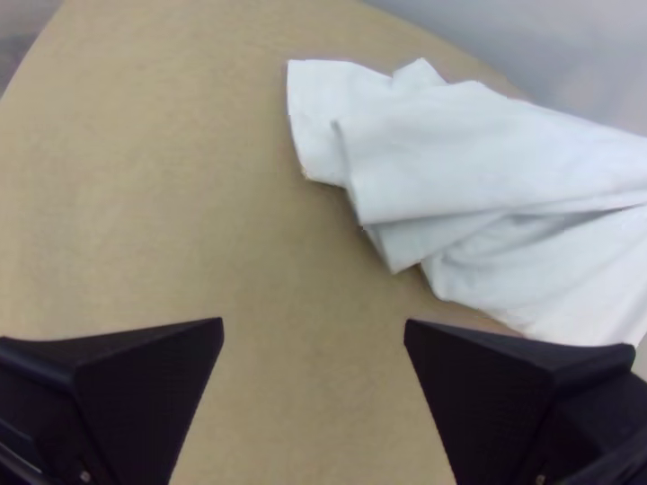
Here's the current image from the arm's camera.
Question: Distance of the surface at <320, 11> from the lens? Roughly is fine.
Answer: That's 29 cm.

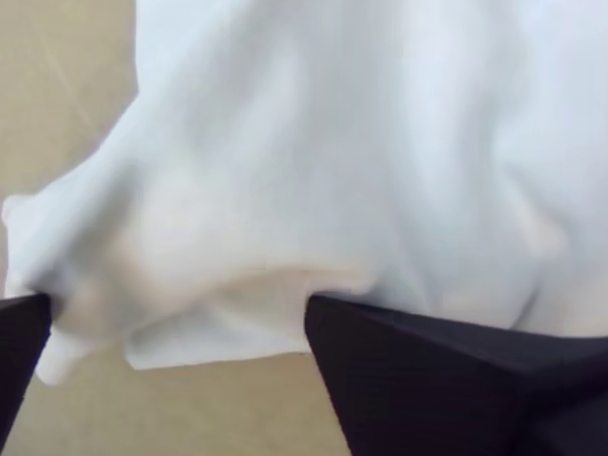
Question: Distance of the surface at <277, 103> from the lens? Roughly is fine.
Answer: That's 10 cm.

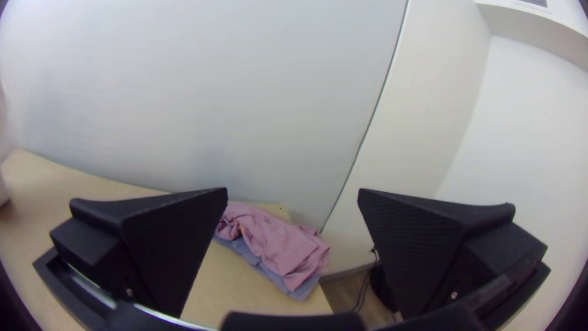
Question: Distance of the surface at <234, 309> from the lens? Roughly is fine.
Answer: That's 34 cm.

